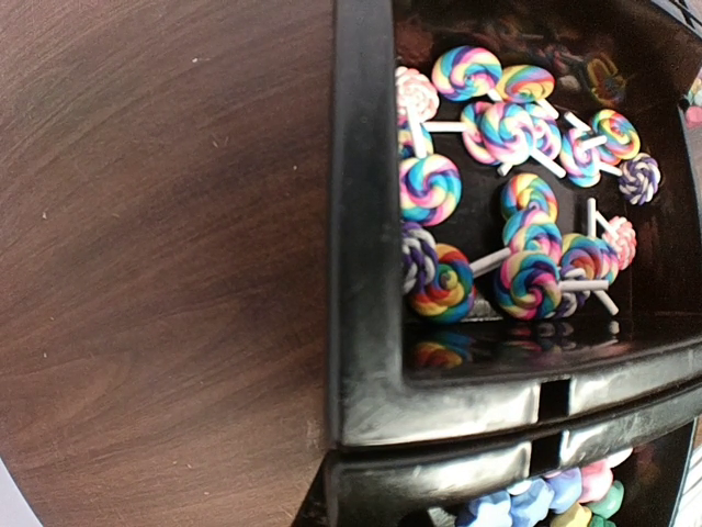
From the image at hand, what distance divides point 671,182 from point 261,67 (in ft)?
0.740

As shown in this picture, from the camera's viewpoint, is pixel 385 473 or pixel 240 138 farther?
pixel 240 138

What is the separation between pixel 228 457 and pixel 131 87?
8.67 inches

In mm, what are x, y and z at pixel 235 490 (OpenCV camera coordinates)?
(-73, 125, 182)

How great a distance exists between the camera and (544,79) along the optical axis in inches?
5.56

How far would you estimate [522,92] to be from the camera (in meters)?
0.144

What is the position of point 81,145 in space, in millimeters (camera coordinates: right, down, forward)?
(-165, -77, 167)

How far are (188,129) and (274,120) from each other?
48 mm

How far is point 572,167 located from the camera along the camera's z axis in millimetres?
156

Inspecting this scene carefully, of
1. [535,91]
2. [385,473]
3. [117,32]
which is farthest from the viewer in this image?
[117,32]

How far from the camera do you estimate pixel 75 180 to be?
16.8cm

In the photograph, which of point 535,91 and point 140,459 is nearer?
point 535,91

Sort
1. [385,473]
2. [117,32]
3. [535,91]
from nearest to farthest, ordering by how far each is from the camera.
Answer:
1. [385,473]
2. [535,91]
3. [117,32]

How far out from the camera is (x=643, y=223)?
15.8cm

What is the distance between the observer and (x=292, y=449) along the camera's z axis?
0.183 m

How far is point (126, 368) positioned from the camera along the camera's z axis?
0.573 ft

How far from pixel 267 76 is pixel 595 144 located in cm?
17.5

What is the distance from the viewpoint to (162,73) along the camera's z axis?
16.9 cm

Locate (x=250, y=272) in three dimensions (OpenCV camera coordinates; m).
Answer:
(-0.054, -0.001, 0.178)

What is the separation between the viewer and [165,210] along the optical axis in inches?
6.83

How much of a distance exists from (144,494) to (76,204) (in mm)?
182

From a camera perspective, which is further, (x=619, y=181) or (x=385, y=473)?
(x=619, y=181)

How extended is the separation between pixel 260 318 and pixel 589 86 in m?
0.207
